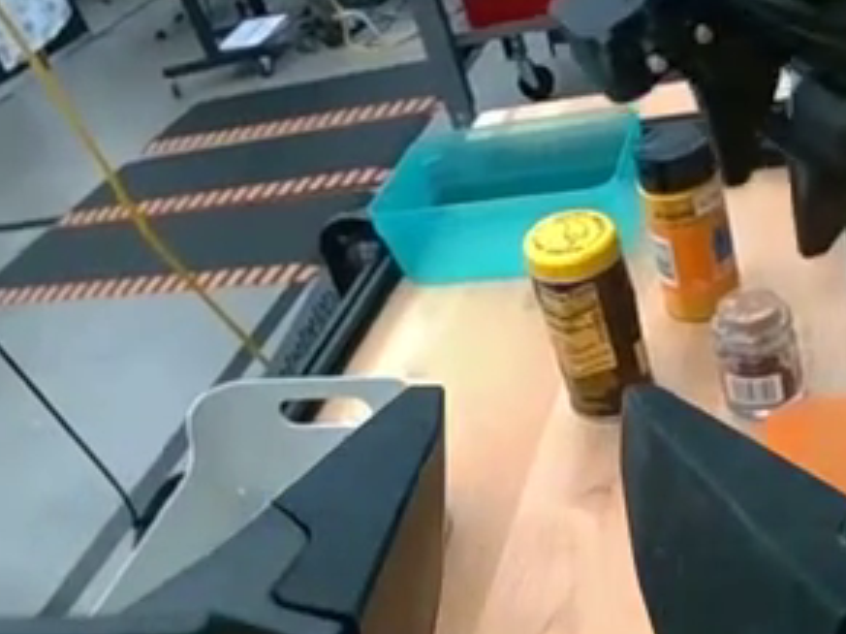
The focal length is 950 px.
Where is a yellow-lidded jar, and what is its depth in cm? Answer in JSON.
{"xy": [579, 289], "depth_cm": 47.5}
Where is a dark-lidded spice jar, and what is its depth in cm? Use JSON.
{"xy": [754, 332], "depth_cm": 45.9}
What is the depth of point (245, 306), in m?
2.560
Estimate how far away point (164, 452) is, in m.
2.100
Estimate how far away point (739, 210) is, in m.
0.652
